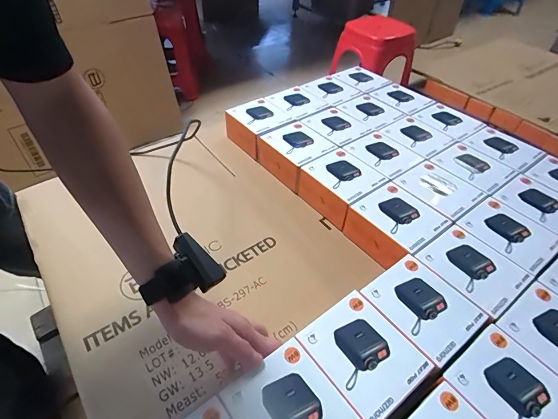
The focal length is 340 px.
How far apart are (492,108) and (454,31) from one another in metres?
1.292

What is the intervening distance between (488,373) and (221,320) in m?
0.282

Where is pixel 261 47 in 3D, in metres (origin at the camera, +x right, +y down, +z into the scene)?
(-0.134, -1.229, 2.577)

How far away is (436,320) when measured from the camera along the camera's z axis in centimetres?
40.0

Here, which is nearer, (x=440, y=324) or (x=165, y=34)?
(x=440, y=324)

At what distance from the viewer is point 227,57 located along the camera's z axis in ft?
7.454

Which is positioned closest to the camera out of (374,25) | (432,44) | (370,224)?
(370,224)

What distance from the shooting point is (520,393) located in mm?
351

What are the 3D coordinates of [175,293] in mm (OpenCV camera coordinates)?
(-103, 83, 331)

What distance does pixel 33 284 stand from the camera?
3.258 feet

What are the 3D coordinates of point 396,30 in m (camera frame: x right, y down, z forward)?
(0.451, -0.690, 1.332)

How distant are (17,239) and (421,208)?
2.388 feet

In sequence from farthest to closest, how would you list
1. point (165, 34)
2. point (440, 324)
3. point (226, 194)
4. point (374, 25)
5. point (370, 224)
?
point (165, 34) > point (374, 25) > point (226, 194) > point (370, 224) > point (440, 324)

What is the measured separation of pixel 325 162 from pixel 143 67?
1.036 meters

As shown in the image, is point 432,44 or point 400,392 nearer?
point 400,392

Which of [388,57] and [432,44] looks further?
[432,44]

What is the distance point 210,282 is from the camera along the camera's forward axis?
377mm

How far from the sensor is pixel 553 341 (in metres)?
0.394

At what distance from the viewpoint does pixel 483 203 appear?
53.8cm

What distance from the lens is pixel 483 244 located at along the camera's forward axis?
481 mm

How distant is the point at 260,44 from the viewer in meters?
2.574

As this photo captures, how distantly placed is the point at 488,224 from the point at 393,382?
29.1cm

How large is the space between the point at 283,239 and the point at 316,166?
0.138 metres
